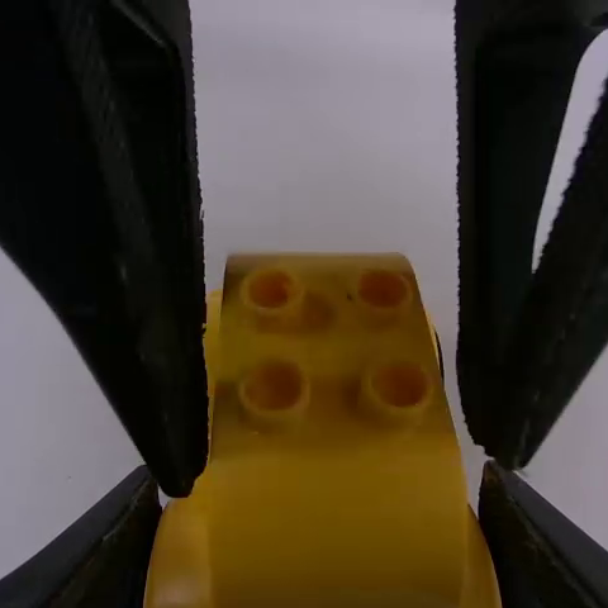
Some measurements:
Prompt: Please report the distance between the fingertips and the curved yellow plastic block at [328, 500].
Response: 3.6 cm

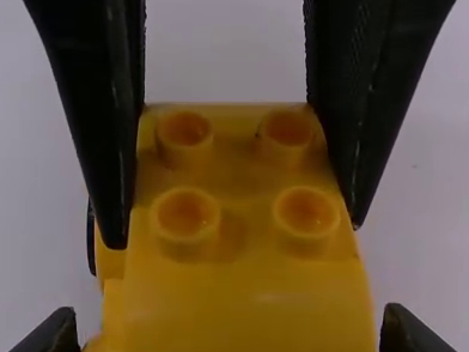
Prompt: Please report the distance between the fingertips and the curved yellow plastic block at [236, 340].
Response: 3.7 cm

